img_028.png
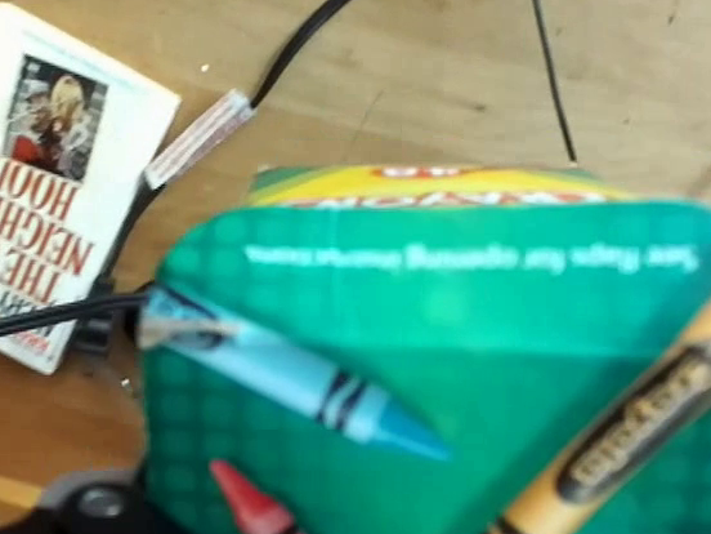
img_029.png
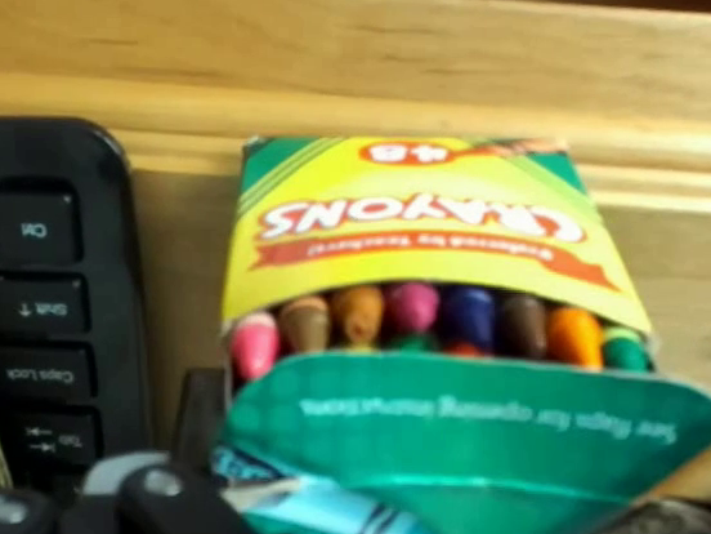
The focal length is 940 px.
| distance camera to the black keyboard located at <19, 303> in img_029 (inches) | 9 |
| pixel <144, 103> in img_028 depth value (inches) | 19 |
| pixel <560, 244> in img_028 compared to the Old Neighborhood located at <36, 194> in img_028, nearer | pixel <560, 244> in img_028 |
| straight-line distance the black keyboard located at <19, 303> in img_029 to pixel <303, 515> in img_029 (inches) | 4 |
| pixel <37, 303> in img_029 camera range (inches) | 9 |
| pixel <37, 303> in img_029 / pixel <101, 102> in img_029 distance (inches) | 2 |
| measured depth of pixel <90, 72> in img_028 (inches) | 19 |
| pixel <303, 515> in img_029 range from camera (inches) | 5 |
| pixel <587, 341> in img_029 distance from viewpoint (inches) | 6 |
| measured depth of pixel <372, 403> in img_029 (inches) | 6 |
